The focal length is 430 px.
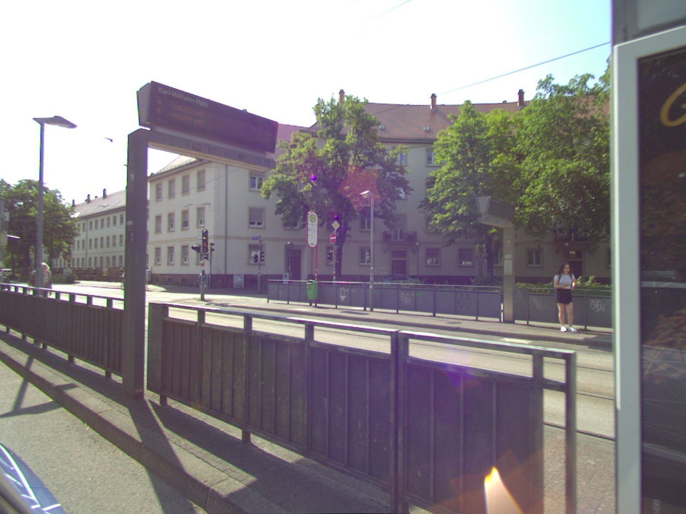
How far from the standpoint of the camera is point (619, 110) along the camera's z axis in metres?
1.62

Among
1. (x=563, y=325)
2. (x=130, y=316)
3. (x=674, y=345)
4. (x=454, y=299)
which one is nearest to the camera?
(x=674, y=345)

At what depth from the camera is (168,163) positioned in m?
43.0

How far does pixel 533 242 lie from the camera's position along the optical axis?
123ft

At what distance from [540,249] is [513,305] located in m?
29.6

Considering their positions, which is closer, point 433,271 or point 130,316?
point 130,316

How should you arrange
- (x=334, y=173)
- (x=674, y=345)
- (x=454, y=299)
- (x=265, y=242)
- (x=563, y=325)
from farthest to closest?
(x=265, y=242)
(x=334, y=173)
(x=454, y=299)
(x=563, y=325)
(x=674, y=345)

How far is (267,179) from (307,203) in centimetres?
634

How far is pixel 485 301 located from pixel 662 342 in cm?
475

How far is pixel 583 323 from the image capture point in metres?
11.8

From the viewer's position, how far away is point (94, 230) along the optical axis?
7162 cm

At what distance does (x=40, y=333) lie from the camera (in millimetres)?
7150

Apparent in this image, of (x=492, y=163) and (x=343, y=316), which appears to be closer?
(x=343, y=316)

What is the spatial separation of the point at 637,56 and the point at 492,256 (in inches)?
1385

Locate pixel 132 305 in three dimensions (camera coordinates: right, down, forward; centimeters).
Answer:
(-902, 201, 1869)

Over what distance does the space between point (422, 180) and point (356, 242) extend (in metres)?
8.25

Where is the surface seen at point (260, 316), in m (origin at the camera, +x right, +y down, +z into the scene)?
(-2.62, 1.84, 13.77)

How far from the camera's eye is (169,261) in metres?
40.0

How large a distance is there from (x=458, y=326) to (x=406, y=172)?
1007 inches

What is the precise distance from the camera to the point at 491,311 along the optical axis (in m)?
11.9

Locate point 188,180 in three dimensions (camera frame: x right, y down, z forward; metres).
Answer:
(-13.27, -6.43, 37.32)

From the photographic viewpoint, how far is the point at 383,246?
127ft
